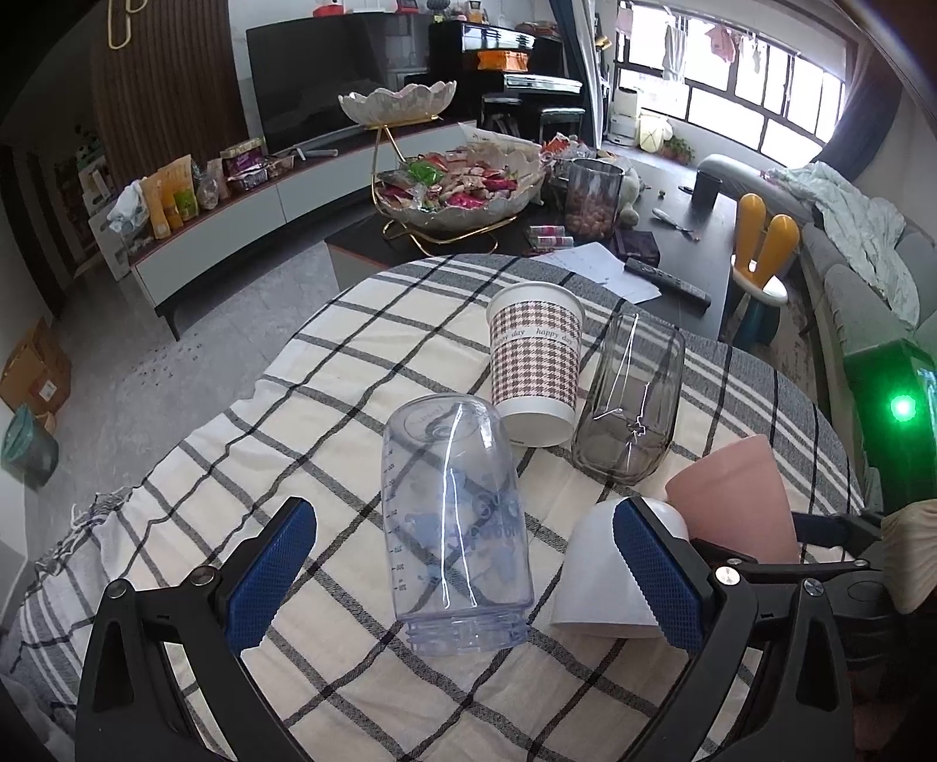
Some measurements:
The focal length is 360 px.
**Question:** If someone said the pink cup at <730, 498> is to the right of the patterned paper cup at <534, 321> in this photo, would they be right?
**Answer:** yes

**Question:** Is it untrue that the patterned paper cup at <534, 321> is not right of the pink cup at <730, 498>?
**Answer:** no

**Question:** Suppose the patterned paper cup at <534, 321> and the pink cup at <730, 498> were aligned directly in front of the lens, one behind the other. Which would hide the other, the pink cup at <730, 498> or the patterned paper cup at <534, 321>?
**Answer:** the pink cup

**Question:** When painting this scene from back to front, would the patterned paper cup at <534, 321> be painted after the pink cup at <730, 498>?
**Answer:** no

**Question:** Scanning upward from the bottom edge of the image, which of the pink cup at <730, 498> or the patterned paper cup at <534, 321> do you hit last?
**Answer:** the patterned paper cup

